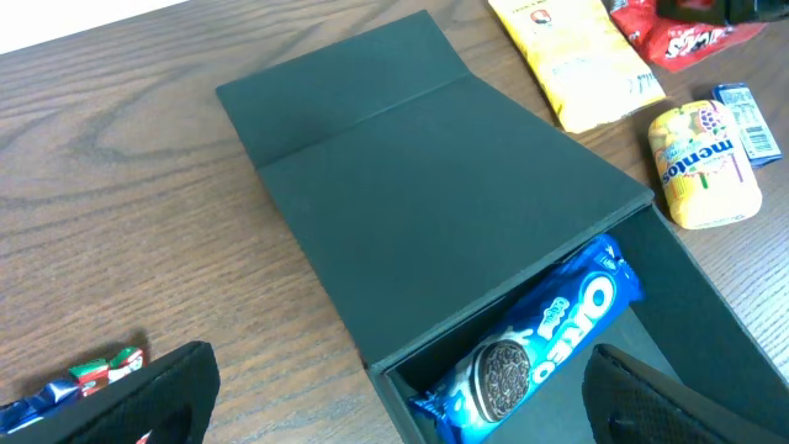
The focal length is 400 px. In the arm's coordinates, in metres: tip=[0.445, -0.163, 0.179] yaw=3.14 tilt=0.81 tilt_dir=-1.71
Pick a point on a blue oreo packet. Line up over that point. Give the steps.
Blue oreo packet: at (560, 315)
Where the gripper would land: (362, 364)
Offset right in the image ≈ 0.129 m
Offset up in the image ≈ 0.032 m
Image right, in the arm's axes = (cos(yaw), sin(yaw)) = (cos(3.14), sin(3.14)) = (-1.000, 0.002)
Image up, in the arm's axes = (-sin(yaw), cos(yaw)) = (-0.002, -1.000)
Move = offset right × image right + offset up × image up = 0.129 × (-1.000, 0.002) + 0.032 × (-0.002, -1.000) = (-0.129, -0.032) m
Target = tip + move = (0.445, -0.163) + (-0.129, -0.032) = (0.316, -0.195) m
Length of the move = √((-0.129)² + (-0.032)²) = 0.133 m
Already lined up (within 0.02 m)? 0.133 ≥ 0.02, so no
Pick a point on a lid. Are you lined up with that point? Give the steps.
Lid: at (439, 195)
Where the gripper would land: (362, 364)
Offset right in the image ≈ 0.048 m
Offset up in the image ≈ 0.105 m
Image right, in the arm's axes = (cos(yaw), sin(yaw)) = (cos(3.14), sin(3.14)) = (-1.000, 0.002)
Image up, in the arm's axes = (-sin(yaw), cos(yaw)) = (-0.002, -1.000)
Move = offset right × image right + offset up × image up = 0.048 × (-1.000, 0.002) + 0.105 × (-0.002, -1.000) = (-0.048, -0.105) m
Target = tip + move = (0.445, -0.163) + (-0.048, -0.105) = (0.397, -0.268) m
Length of the move = √((-0.048)² + (-0.105)²) = 0.115 m
Lined up (within 0.02 m)? 0.115 ≥ 0.02, so no
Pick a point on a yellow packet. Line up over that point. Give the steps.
Yellow packet: at (596, 78)
Where the gripper would land: (362, 364)
Offset right in the image ≈ 0.190 m
Offset up in the image ≈ 0.228 m
Image right, in the arm's axes = (cos(yaw), sin(yaw)) = (cos(3.14), sin(3.14)) = (-1.000, 0.002)
Image up, in the arm's axes = (-sin(yaw), cos(yaw)) = (-0.002, -1.000)
Move = offset right × image right + offset up × image up = 0.190 × (-1.000, 0.002) + 0.228 × (-0.002, -1.000) = (-0.190, -0.228) m
Target = tip + move = (0.445, -0.163) + (-0.190, -0.228) = (0.255, -0.391) m
Length of the move = √((-0.190)² + (-0.228)²) = 0.297 m
Already lined up (within 0.02 m)? 0.297 ≥ 0.02, so no
